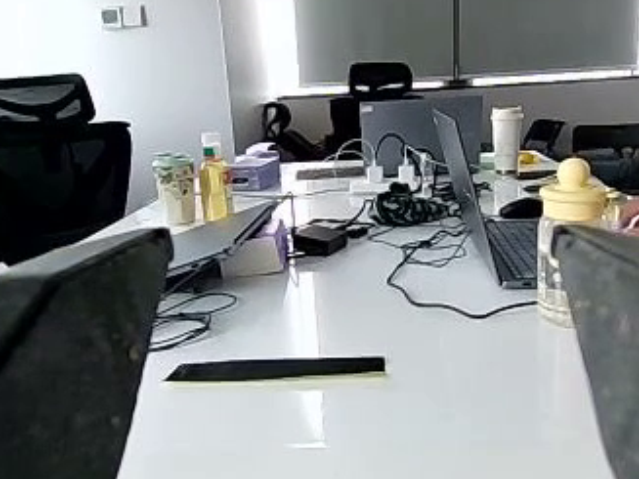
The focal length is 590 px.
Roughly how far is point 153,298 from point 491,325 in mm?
624

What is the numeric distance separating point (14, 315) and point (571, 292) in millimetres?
77

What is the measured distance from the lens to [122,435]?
8.9 cm

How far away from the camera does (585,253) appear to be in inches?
3.40

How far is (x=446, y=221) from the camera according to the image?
112.4 centimetres

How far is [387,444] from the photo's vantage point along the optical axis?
1.573 feet

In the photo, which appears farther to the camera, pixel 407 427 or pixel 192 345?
pixel 192 345

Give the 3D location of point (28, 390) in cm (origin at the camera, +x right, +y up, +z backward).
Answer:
(-3.1, -1.6, -6.9)

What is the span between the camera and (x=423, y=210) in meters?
1.123

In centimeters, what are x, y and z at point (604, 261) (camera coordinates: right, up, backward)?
(4.0, -0.3, -8.1)

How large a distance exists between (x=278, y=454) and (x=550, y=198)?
1.294 ft

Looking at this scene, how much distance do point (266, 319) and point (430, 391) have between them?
0.264m

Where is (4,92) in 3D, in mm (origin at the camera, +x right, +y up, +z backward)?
(-852, 404, -1696)

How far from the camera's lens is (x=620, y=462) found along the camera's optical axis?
0.257ft

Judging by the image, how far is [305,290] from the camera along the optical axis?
0.837 m

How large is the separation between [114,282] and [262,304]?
72.0 cm

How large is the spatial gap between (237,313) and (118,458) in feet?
2.285

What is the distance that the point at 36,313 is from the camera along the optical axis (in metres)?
0.071

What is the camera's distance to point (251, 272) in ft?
2.994
